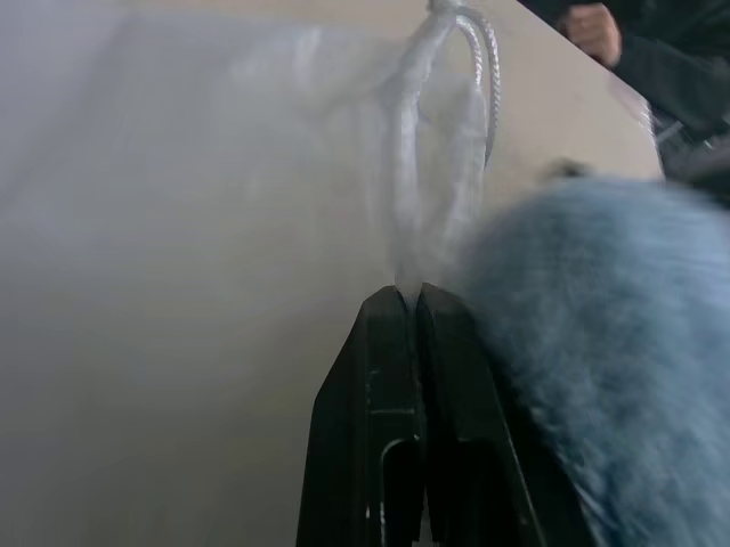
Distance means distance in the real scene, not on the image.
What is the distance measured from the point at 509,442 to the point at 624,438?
1.3cm

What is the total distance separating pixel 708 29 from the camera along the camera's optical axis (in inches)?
32.84

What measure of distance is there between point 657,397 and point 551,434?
13mm

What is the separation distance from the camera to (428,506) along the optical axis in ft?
0.201

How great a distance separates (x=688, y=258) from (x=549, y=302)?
0.021 metres

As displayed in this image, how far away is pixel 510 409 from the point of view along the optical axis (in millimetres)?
59

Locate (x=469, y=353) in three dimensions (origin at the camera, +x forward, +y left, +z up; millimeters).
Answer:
(65, -15, -11)

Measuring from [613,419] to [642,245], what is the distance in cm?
2.4

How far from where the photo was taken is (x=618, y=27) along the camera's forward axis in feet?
2.787

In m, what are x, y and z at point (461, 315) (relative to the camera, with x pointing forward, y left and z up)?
(0.073, -0.016, -0.007)

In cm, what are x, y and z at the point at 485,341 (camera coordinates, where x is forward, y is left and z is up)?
(6.7, -1.8, -1.0)

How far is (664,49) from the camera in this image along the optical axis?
839 millimetres

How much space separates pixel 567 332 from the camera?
0.191ft

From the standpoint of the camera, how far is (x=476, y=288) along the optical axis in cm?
7.2

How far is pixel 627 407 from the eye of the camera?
53 millimetres

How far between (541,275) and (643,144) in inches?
19.88

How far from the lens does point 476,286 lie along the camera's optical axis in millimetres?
72
